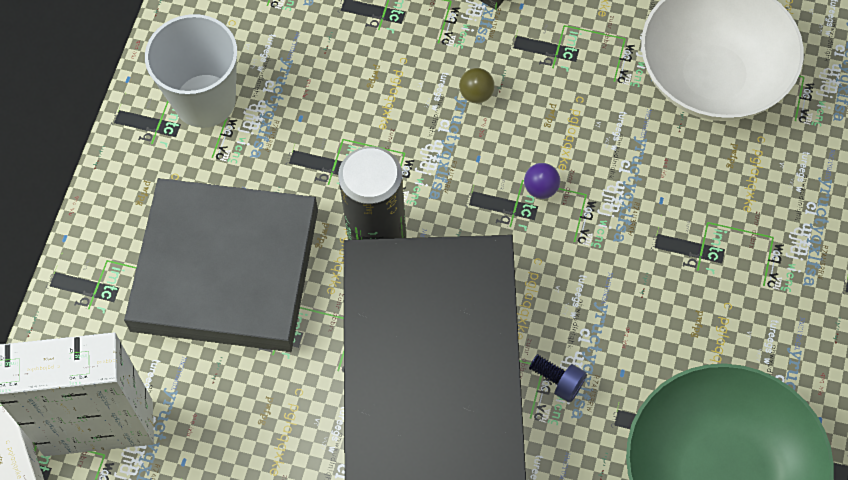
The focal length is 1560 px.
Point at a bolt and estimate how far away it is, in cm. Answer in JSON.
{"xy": [560, 377], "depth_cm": 133.3}
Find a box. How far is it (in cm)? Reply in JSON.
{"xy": [222, 265], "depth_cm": 137.1}
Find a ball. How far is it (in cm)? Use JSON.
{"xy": [542, 180], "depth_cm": 139.8}
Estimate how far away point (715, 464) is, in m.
1.315
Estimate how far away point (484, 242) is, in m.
1.341
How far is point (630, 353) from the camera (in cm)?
136.2
